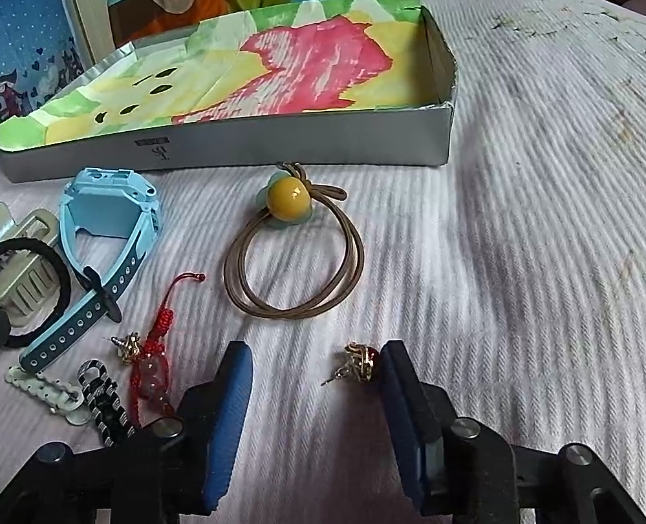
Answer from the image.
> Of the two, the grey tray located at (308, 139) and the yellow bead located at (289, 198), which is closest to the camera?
yellow bead
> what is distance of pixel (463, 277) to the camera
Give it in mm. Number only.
132
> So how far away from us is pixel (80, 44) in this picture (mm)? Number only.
989
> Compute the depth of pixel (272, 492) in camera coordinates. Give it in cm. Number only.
10.1
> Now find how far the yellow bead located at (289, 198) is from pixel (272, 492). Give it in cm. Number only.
10.7
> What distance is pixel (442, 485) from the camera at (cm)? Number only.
6.5
